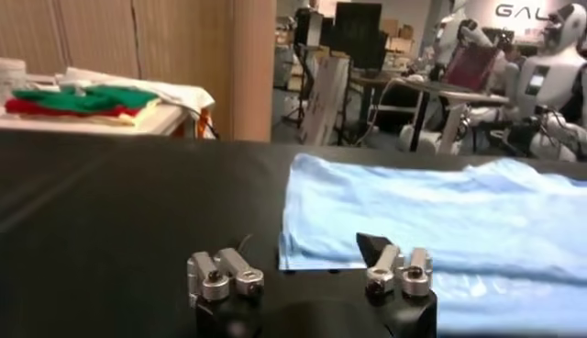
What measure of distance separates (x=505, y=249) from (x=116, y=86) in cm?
82.3

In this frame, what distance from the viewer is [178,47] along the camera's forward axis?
157.7cm

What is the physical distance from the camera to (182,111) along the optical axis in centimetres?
82.7

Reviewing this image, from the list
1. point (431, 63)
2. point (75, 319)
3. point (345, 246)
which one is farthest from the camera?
point (431, 63)

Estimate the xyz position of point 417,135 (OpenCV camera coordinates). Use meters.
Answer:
(0.988, -0.276, 2.399)

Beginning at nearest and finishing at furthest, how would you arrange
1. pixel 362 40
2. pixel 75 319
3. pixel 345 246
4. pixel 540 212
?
pixel 75 319 → pixel 345 246 → pixel 540 212 → pixel 362 40

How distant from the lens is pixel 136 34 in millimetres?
1457

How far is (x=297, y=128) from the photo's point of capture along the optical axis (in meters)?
3.609

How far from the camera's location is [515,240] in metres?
0.344

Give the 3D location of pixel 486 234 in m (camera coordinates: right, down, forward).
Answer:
(0.225, 0.075, 0.349)

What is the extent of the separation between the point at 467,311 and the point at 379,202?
0.172 m

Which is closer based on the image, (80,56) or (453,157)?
(453,157)

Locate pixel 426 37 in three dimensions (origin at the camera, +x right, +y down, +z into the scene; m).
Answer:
(2.959, -2.971, 6.702)

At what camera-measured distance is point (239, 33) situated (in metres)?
1.609

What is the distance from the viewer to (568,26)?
1539 mm

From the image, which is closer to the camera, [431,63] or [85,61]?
[85,61]

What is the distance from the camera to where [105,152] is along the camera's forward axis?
471 millimetres

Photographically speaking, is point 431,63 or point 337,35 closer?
point 337,35

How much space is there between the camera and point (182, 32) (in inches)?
61.41

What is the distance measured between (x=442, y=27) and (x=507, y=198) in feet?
8.908

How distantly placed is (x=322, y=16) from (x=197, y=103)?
7.573 feet

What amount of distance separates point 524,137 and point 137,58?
2.206m

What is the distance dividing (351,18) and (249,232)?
81.88 inches
